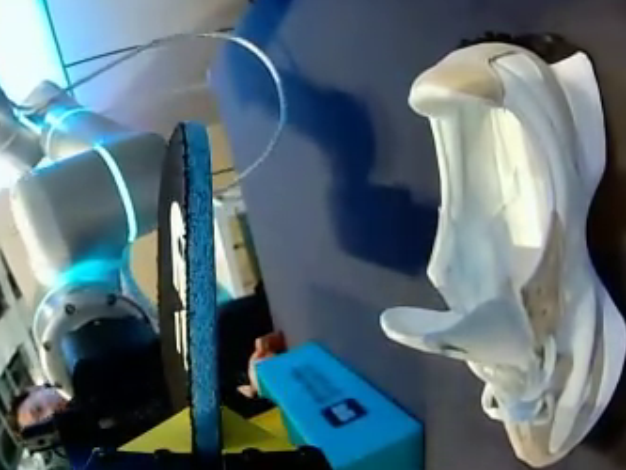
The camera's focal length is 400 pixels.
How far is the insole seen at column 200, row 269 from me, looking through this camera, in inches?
Roughly 3.3 in
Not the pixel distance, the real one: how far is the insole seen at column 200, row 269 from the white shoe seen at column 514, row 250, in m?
Roughly 0.252 m
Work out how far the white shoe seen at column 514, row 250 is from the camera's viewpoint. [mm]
Roughly 266 mm
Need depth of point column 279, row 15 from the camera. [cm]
Roughly 53.1 cm
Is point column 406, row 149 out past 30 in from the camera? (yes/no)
No
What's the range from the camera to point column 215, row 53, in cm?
Roughly 203.6 cm
